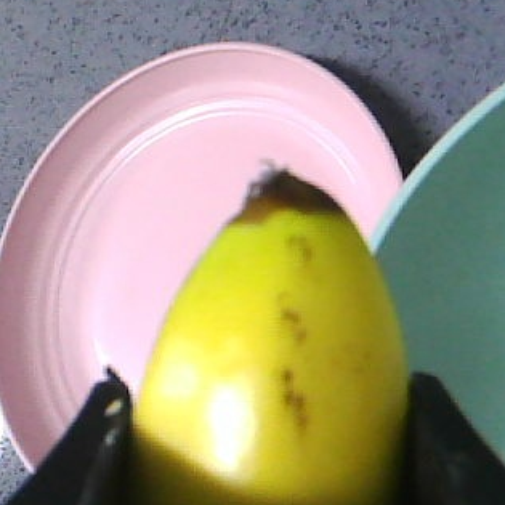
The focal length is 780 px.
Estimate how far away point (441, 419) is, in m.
0.10
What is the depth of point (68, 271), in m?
0.35
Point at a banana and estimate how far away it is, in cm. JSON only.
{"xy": [270, 412], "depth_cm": 8.8}
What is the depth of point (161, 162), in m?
0.35
